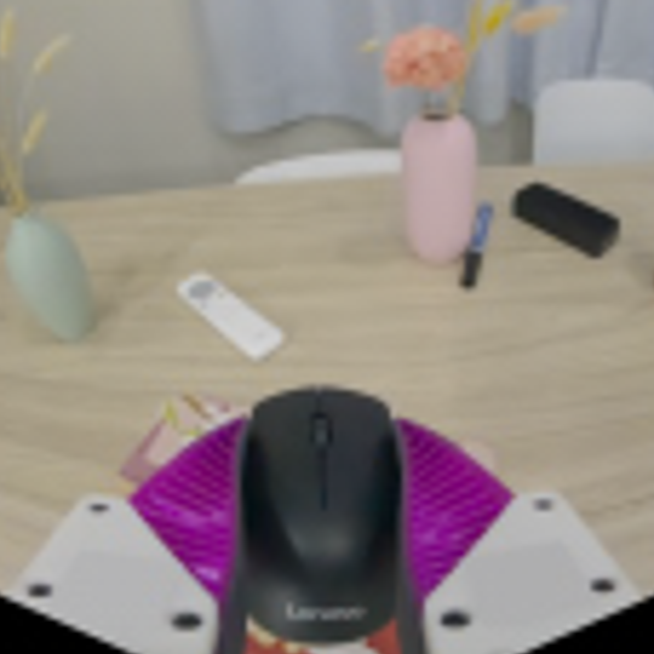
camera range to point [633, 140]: 90.3 cm
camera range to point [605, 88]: 86.4 cm
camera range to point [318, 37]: 87.0 cm
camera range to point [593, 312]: 41.3 cm
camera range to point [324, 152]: 109.1 cm
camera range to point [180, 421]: 37.9 cm
